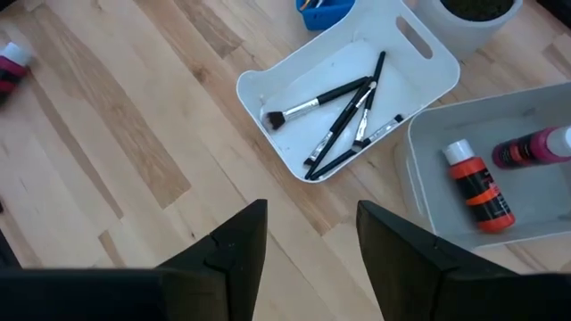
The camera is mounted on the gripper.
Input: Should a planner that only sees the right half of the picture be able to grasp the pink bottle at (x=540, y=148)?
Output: yes
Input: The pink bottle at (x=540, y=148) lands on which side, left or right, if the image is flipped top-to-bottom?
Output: right
